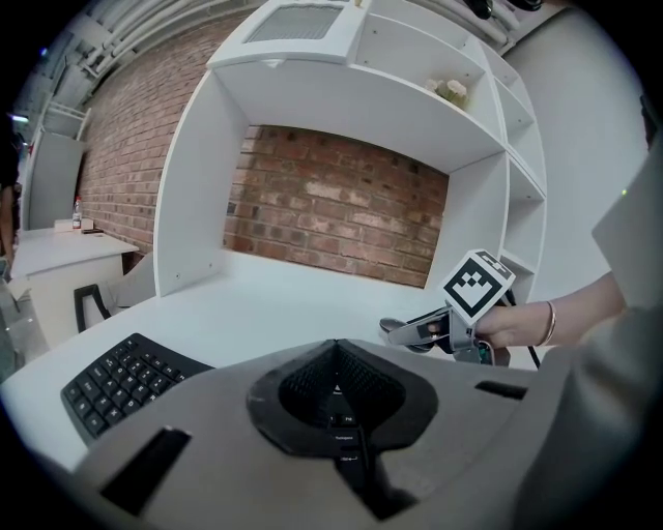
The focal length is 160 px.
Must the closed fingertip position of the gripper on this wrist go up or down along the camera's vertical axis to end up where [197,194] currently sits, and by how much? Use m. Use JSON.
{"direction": "up", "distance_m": 0.219}

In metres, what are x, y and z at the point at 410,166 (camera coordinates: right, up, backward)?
(0.294, 0.365, -0.495)

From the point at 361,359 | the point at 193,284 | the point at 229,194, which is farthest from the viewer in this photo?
the point at 229,194

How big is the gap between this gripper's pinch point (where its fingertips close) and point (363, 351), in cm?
2.3

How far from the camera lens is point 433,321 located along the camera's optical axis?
19.0 cm

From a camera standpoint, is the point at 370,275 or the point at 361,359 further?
the point at 370,275

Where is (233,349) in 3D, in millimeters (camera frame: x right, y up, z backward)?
(-147, -129, -194)

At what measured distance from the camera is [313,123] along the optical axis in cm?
36.9

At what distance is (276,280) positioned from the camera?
468 mm

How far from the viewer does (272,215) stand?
20.03 inches

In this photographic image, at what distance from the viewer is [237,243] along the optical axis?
51.9 cm

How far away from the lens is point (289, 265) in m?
0.464

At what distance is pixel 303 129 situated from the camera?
0.454 m

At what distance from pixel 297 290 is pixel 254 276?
0.145 m

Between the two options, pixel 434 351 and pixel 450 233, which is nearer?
pixel 434 351

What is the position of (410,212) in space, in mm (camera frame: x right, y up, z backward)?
(290, 188, -529)

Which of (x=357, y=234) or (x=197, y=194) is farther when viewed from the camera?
(x=357, y=234)

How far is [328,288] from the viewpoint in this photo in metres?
0.480

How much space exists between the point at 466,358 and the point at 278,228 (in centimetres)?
57.7

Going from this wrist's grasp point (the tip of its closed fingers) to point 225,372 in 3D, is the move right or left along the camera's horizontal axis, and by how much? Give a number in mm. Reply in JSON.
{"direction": "left", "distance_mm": 61}

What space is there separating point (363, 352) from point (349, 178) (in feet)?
1.766

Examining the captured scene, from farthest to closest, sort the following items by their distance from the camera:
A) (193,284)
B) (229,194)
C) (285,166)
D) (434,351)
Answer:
1. (285,166)
2. (229,194)
3. (193,284)
4. (434,351)

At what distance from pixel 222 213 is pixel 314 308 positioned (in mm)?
396

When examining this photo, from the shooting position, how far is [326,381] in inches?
3.50

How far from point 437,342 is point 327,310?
10.34 inches

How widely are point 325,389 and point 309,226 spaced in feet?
1.604

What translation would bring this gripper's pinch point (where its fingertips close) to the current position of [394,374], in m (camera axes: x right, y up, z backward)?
(0.022, 0.000, 0.047)
